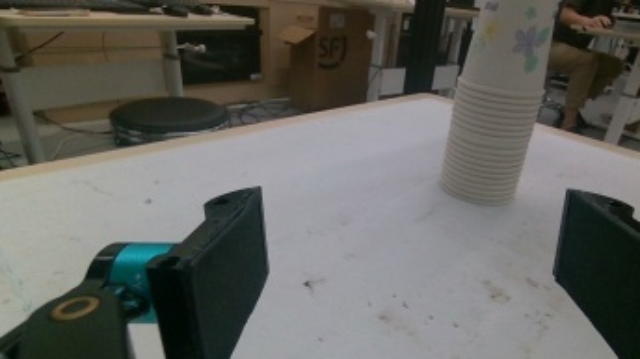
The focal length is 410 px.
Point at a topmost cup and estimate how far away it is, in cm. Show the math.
Position in the image: (505, 64)
Edge pixels: (475, 28), (550, 41)
Span in pixels = √((550 - 475)² + (41 - 28)²) = 76 px
Real span ≈ 5.8 cm
Depth = focal length · real span / span in pixels = 410 · 5.8 / 76 = 31.3 cm
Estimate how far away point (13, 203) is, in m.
0.28
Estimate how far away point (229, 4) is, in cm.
254.3
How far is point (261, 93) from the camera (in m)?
2.91
